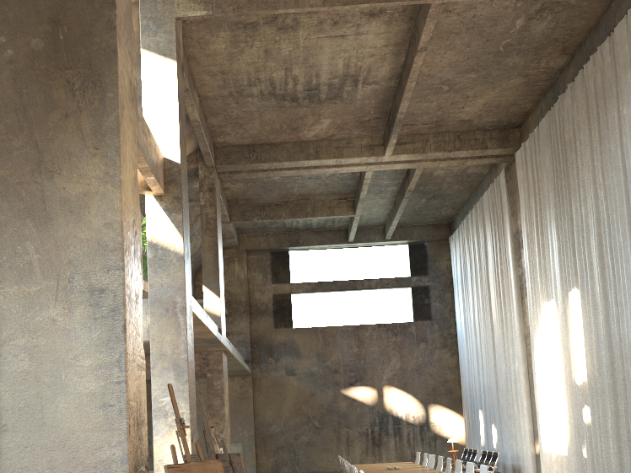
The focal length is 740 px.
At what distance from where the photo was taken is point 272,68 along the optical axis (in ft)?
54.1

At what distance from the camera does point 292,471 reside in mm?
27304

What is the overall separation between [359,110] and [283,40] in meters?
3.95

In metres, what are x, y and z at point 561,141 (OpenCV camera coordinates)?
(5.38, -2.03, 17.19)

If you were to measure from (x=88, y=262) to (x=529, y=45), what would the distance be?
43.9ft

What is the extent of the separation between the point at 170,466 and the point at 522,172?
54.8 feet

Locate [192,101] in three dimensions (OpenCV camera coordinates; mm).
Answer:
(-2651, -2863, 16450)

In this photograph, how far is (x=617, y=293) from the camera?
46.5ft

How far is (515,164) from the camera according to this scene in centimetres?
2119

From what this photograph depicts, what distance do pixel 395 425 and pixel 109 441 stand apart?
24.1 meters

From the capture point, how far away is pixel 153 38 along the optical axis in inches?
517

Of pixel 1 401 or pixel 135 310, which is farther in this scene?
pixel 135 310

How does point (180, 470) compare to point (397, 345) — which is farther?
point (397, 345)

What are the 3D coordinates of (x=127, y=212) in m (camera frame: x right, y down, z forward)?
(-1.36, -0.17, 5.40)

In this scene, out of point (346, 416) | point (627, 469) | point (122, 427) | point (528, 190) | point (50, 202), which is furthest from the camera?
point (346, 416)

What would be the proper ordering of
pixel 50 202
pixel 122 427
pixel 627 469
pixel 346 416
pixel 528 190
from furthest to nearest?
1. pixel 346 416
2. pixel 528 190
3. pixel 627 469
4. pixel 50 202
5. pixel 122 427

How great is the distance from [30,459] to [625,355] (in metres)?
11.9

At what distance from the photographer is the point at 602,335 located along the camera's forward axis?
1486cm

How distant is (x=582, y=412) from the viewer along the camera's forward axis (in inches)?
627

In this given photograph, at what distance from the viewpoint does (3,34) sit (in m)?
5.56

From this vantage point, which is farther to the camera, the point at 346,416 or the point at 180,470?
the point at 346,416

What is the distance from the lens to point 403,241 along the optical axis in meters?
29.5

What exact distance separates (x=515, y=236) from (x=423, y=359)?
8.77 m
